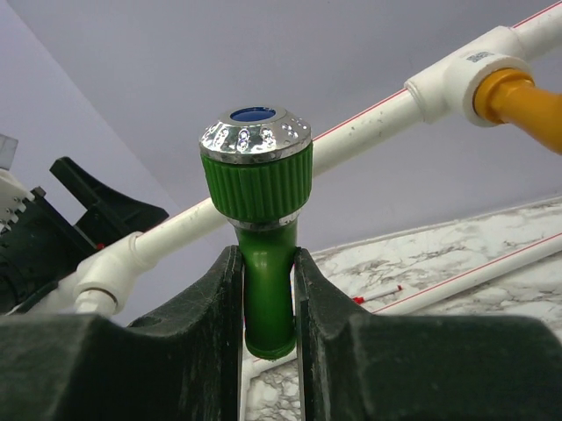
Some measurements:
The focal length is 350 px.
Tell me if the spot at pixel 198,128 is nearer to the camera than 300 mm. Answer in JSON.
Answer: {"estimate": false}
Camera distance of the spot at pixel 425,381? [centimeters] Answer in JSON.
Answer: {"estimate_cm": 3.0}
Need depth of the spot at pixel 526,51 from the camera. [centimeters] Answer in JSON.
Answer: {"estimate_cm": 19.7}
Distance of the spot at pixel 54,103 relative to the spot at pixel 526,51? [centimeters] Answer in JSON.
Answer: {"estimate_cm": 84.0}
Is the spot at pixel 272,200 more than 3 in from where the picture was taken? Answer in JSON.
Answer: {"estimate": true}
